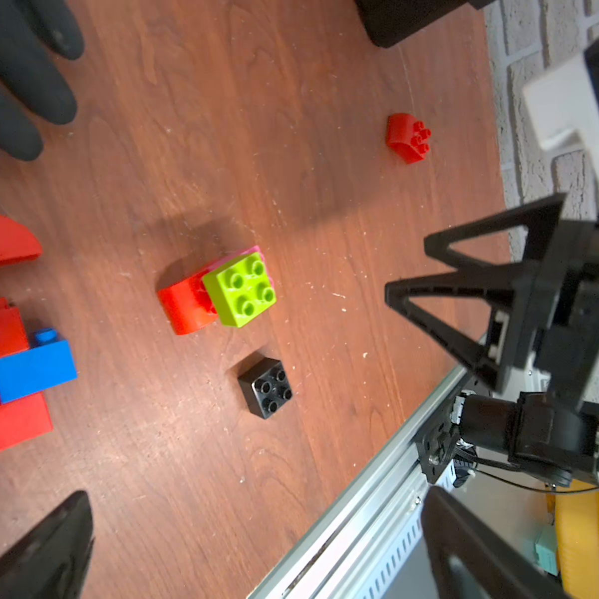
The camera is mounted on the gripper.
### Relative to my gripper, is the lime brick seen at <239, 288> on the left or the right?
left

### Need depth of the lime brick seen at <239, 288> from the camera. Measure in centimeters. No need to be exact.
19

